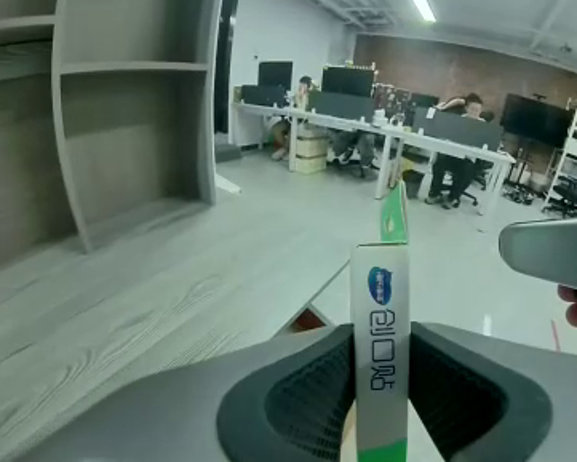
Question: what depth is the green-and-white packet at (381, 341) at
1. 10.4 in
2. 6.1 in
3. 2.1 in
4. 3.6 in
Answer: 4

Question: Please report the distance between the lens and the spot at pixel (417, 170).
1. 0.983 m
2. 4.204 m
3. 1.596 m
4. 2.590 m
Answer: 4

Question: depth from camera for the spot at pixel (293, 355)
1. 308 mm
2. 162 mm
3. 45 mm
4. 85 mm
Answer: 4

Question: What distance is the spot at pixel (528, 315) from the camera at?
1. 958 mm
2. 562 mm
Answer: 1

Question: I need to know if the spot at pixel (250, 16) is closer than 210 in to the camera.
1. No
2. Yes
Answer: 2

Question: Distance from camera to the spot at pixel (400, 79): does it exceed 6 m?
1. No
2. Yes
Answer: 1

